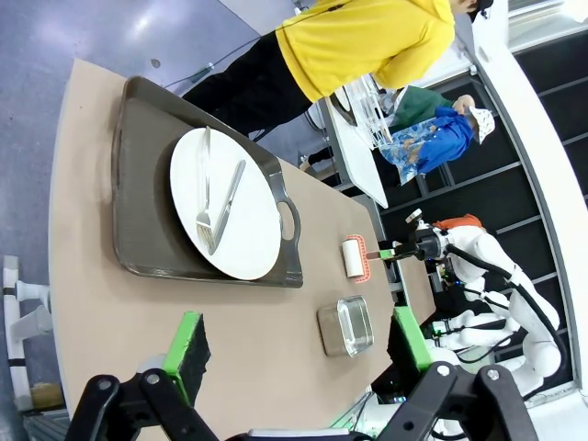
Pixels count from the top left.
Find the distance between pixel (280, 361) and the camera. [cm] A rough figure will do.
About 53 centimetres
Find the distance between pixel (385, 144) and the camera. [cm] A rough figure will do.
About 218 centimetres
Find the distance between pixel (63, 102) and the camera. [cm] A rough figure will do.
About 32 centimetres
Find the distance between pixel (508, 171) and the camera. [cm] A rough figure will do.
About 364 centimetres
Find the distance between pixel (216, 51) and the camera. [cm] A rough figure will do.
About 246 centimetres
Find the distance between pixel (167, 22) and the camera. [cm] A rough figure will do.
About 199 centimetres
